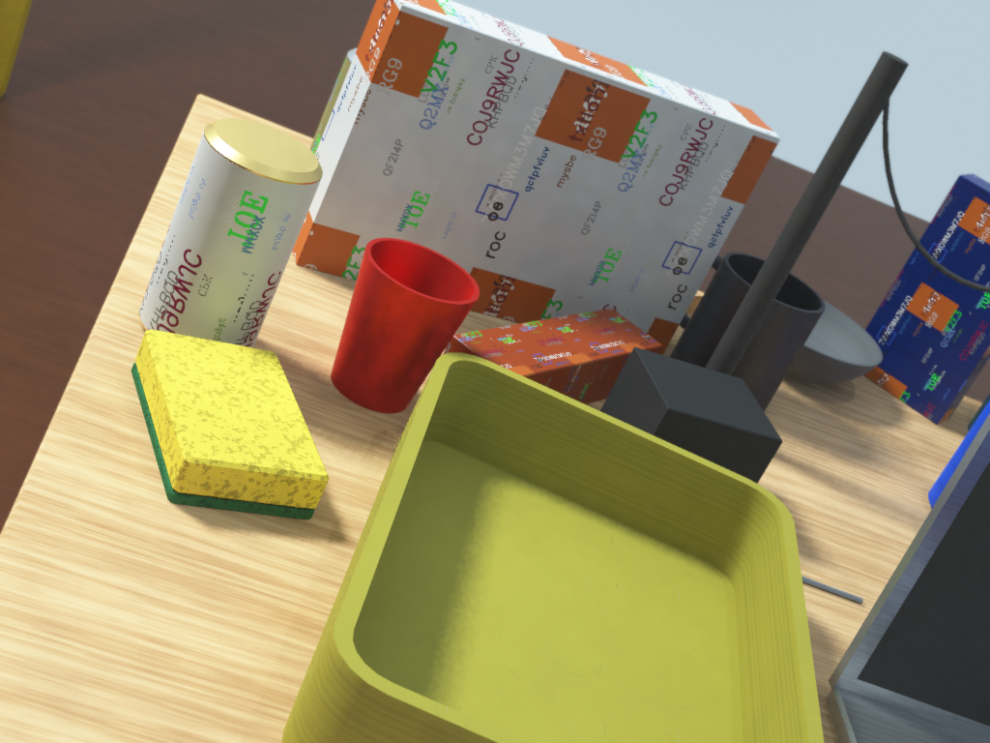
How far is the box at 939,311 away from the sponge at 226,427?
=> approximately 27.7 in
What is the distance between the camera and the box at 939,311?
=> approximately 47.5 in
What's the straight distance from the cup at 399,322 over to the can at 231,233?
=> approximately 4.1 in
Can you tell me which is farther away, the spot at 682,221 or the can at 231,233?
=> the spot at 682,221
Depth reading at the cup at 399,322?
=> approximately 31.9 in
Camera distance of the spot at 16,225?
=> approximately 104.3 in
